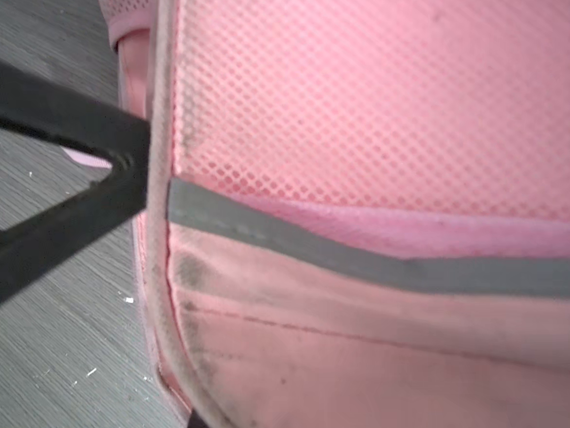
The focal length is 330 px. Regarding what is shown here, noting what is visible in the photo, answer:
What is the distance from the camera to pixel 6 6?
0.209m

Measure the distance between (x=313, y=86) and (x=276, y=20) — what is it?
0.015 metres

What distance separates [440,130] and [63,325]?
0.241 meters

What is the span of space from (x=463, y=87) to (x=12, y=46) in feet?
0.930

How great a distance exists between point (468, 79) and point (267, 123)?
0.040 m

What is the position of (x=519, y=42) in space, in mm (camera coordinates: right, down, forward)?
(44, -31, 75)

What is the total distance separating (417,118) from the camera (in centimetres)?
7.3

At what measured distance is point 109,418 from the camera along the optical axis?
196mm

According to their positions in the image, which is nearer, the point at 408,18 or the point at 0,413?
the point at 408,18

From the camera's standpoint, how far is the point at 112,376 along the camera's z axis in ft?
0.640

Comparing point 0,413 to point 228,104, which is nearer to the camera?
point 228,104

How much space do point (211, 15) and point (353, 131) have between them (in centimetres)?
3.8

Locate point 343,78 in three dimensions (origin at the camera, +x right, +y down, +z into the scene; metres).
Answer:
(0.011, -0.026, 0.072)

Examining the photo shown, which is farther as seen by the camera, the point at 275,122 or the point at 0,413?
the point at 0,413

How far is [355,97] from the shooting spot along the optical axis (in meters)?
0.072

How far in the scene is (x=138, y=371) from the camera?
0.192 meters

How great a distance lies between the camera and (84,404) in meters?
0.199

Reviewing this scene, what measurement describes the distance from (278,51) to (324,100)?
1.4 centimetres

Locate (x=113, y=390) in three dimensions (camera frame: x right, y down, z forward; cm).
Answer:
(-11.3, 10.8, 19.5)

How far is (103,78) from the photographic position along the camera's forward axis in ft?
0.640

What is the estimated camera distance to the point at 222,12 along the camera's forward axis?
6.9 centimetres
